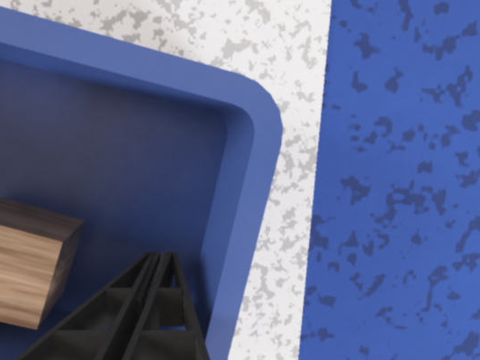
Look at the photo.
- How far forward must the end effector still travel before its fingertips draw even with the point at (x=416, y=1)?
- About 4.6 centimetres.
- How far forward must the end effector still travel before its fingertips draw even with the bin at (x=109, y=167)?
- About 1.4 centimetres.
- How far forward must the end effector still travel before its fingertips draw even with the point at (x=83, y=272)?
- About 0.6 centimetres.
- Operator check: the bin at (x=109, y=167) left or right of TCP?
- Left.
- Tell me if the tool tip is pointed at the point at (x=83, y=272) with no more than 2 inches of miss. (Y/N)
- Y.
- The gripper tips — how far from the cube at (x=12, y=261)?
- About 4.4 centimetres.
